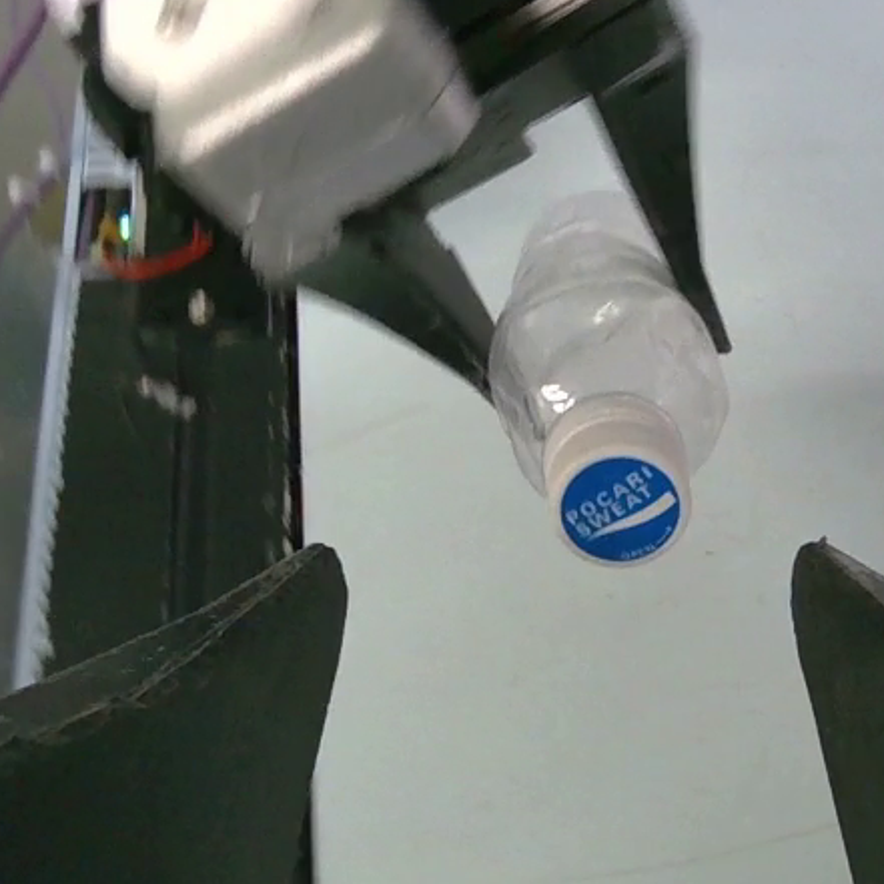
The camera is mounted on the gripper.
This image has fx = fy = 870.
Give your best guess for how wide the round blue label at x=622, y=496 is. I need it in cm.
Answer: 2.4 centimeters
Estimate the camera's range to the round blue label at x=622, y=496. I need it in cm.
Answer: 17.2 centimeters
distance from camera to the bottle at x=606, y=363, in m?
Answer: 0.201 meters
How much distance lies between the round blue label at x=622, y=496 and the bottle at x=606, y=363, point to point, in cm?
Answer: 4.2 centimeters
